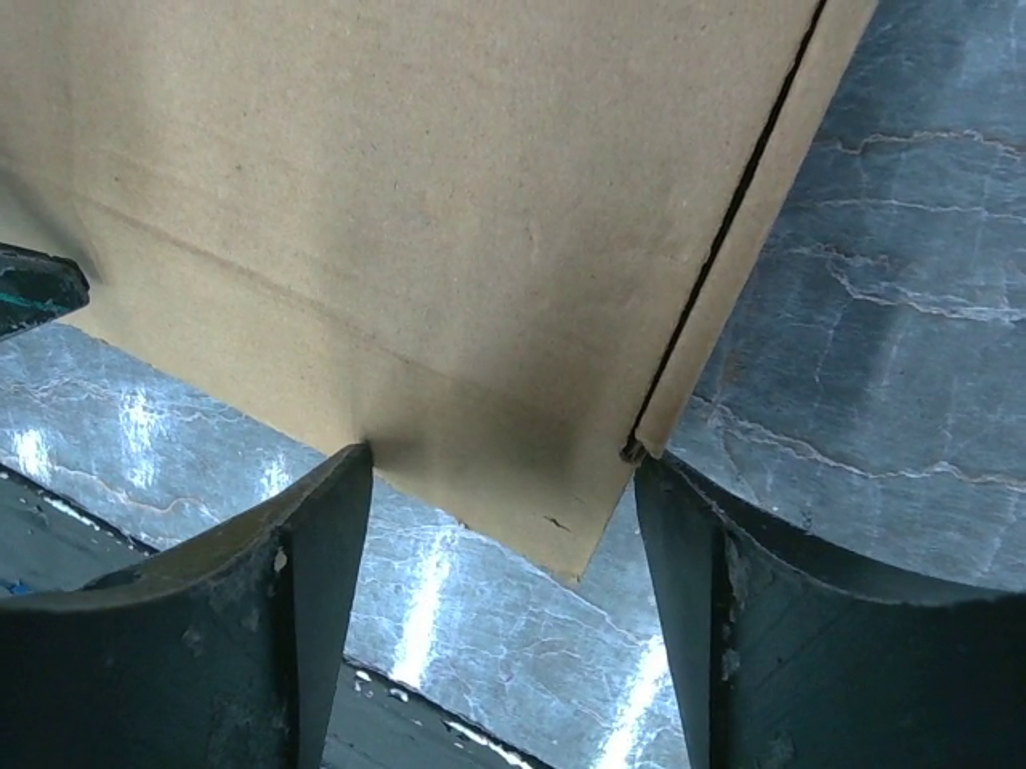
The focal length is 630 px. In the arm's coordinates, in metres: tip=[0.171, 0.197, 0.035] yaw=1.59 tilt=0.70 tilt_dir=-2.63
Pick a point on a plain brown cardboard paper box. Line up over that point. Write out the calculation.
Plain brown cardboard paper box: at (425, 231)
Spot straight below the gripper: (500, 462)
Offset right in the picture ≈ -0.003 m
Offset up in the picture ≈ 0.054 m
Picture right, in the arm's axes = (cos(yaw), sin(yaw)) = (cos(1.59), sin(1.59)) = (-0.019, 1.000)
Picture up, in the arm's axes = (-sin(yaw), cos(yaw)) = (-1.000, -0.019)
Move = offset right × picture right + offset up × picture up = -0.003 × (-0.019, 1.000) + 0.054 × (-1.000, -0.019) = (-0.054, -0.004) m
New position = tip + move = (0.171, 0.197) + (-0.054, -0.004) = (0.117, 0.193) m
Distance to move = √((-0.054)² + (-0.004)²) = 0.054 m
Lined up to begin with (within 0.02 m)? 0.054 ≥ 0.02, so no
